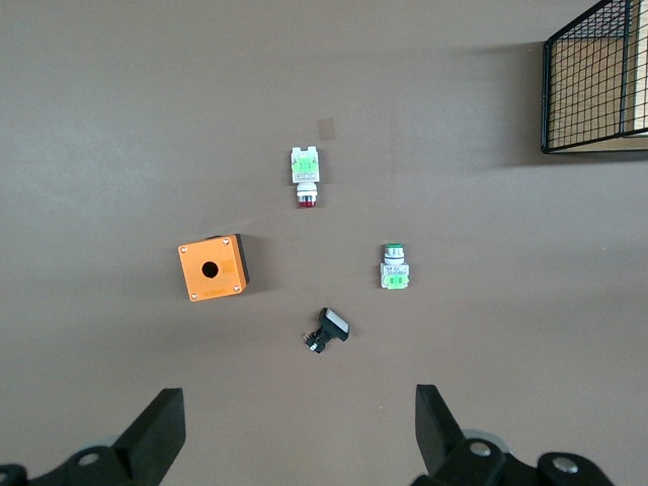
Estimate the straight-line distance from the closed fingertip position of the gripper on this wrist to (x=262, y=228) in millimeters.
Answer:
429

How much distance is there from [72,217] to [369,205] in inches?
16.98

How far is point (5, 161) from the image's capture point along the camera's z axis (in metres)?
0.552

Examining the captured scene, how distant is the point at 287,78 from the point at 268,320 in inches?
13.84

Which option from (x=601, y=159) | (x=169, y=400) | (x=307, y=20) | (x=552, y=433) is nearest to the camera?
(x=169, y=400)

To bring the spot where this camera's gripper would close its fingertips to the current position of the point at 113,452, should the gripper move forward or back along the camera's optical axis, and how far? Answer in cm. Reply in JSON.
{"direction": "back", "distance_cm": 5.2}

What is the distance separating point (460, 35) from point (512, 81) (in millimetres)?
100

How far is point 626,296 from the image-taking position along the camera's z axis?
60.2cm

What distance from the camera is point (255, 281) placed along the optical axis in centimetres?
58.5

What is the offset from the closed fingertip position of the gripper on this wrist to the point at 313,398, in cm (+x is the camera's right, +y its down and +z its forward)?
(-1.1, 17.3, 44.5)

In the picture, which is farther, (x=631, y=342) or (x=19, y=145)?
(x=631, y=342)

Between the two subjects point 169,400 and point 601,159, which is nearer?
point 169,400

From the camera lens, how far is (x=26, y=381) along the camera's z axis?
23.34 inches

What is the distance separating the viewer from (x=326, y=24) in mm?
541

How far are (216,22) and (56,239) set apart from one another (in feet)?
1.265

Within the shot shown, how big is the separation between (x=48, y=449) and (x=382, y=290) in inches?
22.67

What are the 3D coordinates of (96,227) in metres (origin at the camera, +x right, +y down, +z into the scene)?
(-0.336, -0.029, 0.567)

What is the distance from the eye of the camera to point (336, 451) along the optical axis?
622 mm

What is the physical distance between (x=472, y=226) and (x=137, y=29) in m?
0.550

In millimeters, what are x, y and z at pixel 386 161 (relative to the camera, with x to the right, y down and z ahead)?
(85, -124, 568)

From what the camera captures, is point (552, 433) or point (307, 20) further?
point (552, 433)

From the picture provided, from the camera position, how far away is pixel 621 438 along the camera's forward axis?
2.073 ft

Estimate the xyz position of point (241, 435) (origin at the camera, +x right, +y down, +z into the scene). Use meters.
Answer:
(-0.135, 0.297, 0.615)

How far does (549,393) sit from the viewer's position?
0.619 metres

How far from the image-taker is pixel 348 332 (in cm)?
59.8

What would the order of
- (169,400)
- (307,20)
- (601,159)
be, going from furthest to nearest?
(601,159) → (307,20) → (169,400)

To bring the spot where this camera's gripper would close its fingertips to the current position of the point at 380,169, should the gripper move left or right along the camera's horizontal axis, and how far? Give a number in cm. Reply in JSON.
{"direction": "right", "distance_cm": 8.7}
